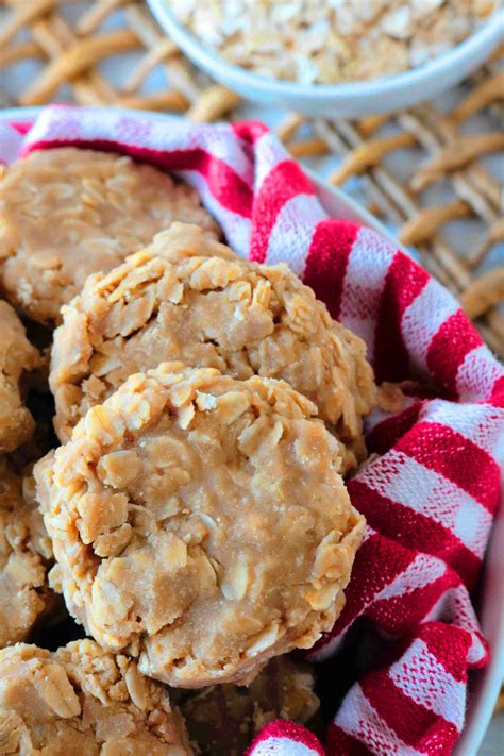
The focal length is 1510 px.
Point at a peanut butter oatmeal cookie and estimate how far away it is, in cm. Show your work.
Location: (201, 523)
Edges: (102, 405), (300, 644)
Size in pixels = √((300 - 102)² + (644 - 405)²) = 310 px
Actual size ≈ 6.2 cm
Depth = focal length × actual size / size in pixels = 1510 × 6.2 / 310 = 30.2 cm
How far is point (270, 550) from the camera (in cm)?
29.9
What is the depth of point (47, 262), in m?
0.350
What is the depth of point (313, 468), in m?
0.303
